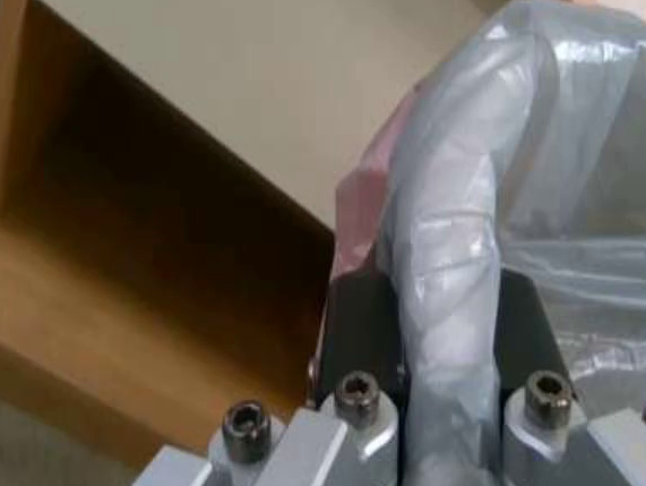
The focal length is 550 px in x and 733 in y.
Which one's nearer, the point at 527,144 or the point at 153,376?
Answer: Looks like the point at 527,144.
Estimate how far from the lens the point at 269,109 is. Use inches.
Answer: Maybe 12.0 in.
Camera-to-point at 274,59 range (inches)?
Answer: 11.4 in from the camera.
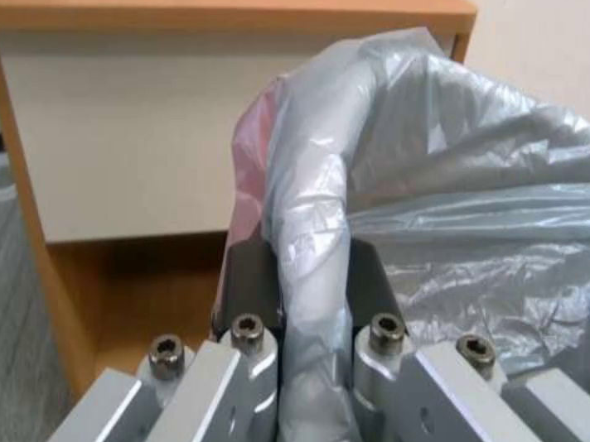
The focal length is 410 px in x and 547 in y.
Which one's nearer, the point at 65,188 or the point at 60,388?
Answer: Looks like the point at 65,188.
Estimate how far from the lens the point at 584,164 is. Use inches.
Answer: Maybe 5.5 in.
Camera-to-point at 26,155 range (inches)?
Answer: 12.2 in from the camera.
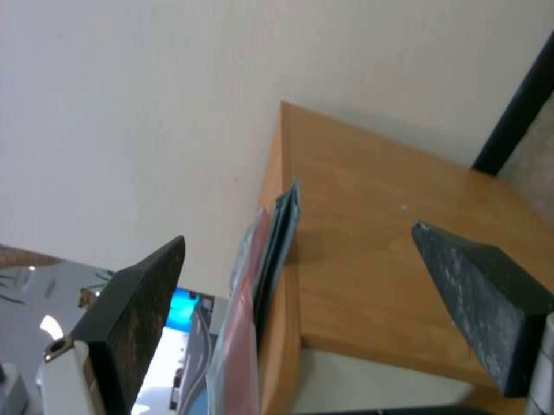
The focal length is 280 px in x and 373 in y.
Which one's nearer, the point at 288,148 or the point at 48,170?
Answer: Looks like the point at 288,148.
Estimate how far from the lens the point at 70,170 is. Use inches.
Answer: Maybe 21.5 in.
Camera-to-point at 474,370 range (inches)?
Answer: 8.9 in from the camera.
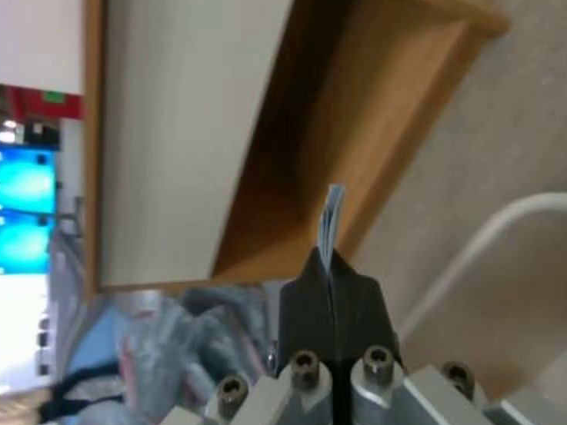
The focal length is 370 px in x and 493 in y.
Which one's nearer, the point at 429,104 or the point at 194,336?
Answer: Looks like the point at 429,104.
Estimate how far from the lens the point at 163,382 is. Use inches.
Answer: Maybe 38.9 in.
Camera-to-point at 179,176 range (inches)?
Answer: 16.9 in from the camera.
